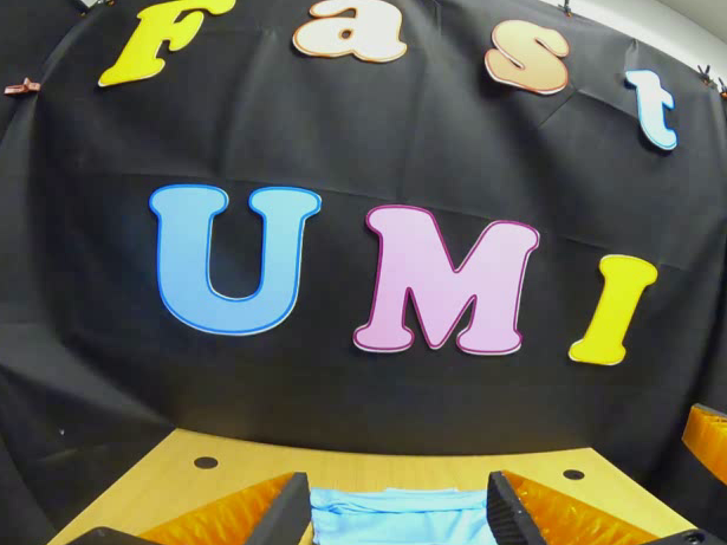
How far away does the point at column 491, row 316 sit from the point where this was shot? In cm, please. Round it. 72cm, roughly.
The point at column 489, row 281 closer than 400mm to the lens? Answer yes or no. no
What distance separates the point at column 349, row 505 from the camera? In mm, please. Roughly 563mm.
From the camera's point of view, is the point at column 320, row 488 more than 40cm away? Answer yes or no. yes
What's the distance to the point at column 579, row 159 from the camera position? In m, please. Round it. Roughly 0.72m.
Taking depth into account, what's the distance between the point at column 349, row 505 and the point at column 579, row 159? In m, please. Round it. It comes to 0.94m.
